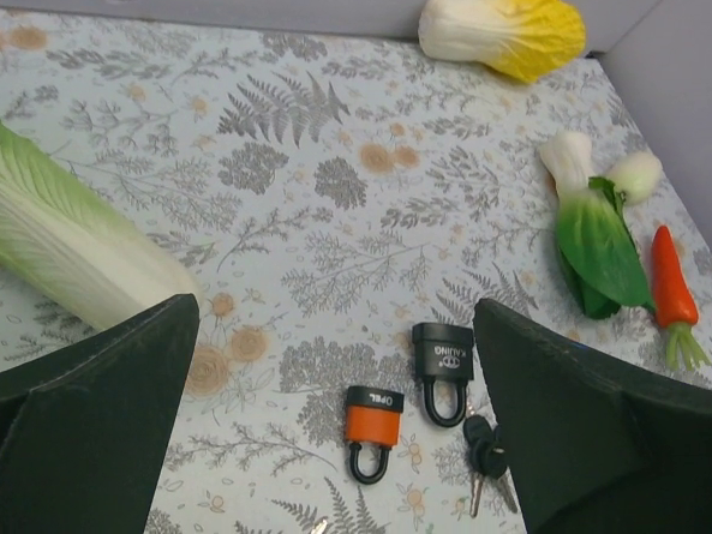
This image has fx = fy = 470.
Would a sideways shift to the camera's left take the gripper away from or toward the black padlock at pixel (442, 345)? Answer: away from
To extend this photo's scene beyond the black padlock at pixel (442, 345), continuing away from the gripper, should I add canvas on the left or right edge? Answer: right
